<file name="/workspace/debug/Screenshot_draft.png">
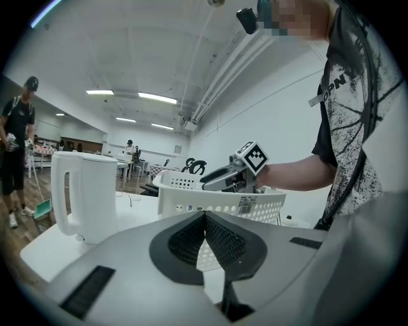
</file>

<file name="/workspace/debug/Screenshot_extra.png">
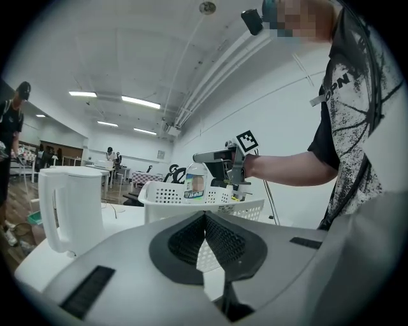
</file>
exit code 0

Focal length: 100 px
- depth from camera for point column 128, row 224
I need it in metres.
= 0.33
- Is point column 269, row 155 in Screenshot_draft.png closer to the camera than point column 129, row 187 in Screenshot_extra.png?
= yes
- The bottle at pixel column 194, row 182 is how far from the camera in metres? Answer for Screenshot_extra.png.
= 0.25
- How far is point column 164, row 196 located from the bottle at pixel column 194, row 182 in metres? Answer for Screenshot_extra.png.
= 0.19
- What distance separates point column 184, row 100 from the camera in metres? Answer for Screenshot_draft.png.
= 3.54
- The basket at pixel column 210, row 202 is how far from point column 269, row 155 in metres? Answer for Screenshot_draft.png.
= 1.23
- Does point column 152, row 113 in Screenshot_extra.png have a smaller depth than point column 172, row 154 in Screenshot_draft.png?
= yes
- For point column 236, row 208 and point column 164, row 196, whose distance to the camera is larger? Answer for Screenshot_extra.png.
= point column 164, row 196
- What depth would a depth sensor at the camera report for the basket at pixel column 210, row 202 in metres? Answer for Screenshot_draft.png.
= 0.14
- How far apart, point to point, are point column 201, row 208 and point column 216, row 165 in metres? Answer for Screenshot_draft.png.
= 2.26
